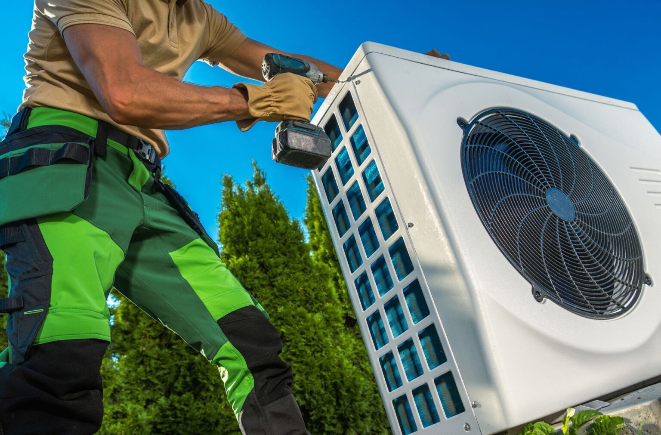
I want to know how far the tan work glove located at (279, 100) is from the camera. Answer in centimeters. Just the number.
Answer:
121.4
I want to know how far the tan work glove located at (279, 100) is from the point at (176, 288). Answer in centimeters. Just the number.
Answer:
38.9
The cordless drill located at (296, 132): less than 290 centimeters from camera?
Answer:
yes
